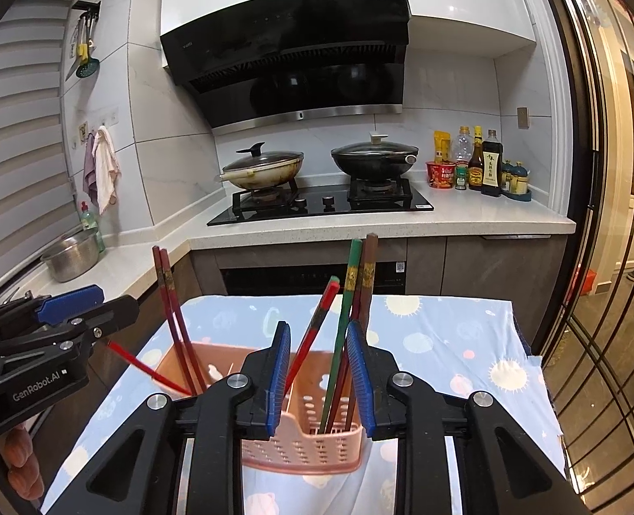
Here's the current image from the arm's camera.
Quick one: depth of the spot at <431, 160> in inches? Return JSON.
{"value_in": 44.8}
Work out how far the spot at <299, 312> is from the camera's viewpoint. (Unit: inches) Return JSON.
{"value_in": 19.1}
In three-dimensional space, how far apart are the spot at <476, 198> and the spot at <467, 126> in inches? Return JSON.
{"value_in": 18.0}
Judging from the image, how far is the spot at <299, 312> from the spot at <306, 181> in inches? Return JSON.
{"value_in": 35.5}
Is the spot at <467, 126> at less than 19in from the camera? Return JSON.
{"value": false}
